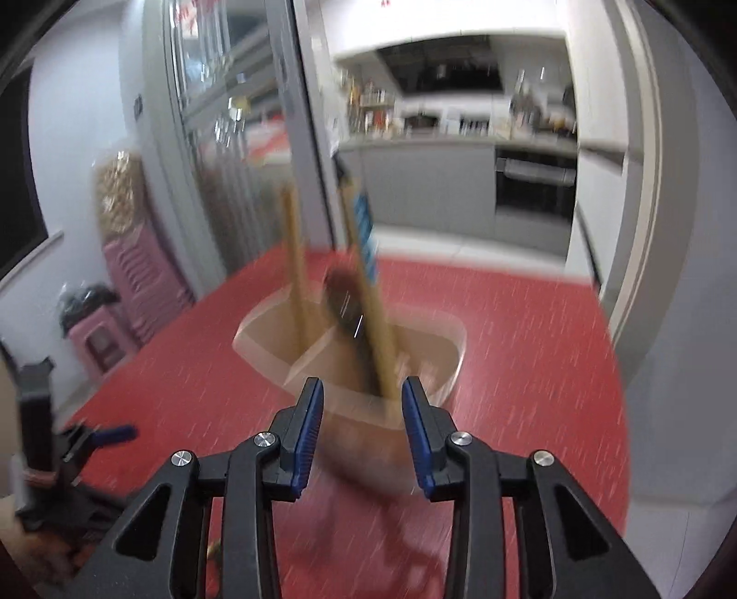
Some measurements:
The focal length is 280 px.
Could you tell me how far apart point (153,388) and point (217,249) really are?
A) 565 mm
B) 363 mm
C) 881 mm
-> C
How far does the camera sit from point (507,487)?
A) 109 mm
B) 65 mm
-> B
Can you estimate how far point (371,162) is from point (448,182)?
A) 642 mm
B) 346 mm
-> A
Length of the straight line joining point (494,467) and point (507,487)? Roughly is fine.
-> 12 mm
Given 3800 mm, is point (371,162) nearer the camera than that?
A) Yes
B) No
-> A
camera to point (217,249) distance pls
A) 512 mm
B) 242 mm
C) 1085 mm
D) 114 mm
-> C
